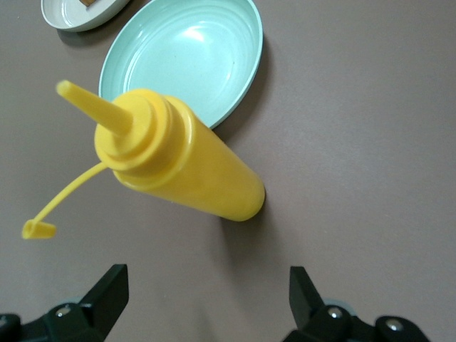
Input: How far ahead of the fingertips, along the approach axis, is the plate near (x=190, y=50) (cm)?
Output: About 17.1cm along the axis.
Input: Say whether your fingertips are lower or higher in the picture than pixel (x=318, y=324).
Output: The fingertips are higher in the picture.
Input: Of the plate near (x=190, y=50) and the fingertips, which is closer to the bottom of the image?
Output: The fingertips are nearer the bottom of the image than the plate near (x=190, y=50).
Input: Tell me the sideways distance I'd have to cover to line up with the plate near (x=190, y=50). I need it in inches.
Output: Something like 1.3in to the left.
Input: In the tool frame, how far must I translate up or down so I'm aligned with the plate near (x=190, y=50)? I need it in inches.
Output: Move 7.1in up.
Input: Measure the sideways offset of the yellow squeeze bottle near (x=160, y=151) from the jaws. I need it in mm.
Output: Something like 17mm to the left.
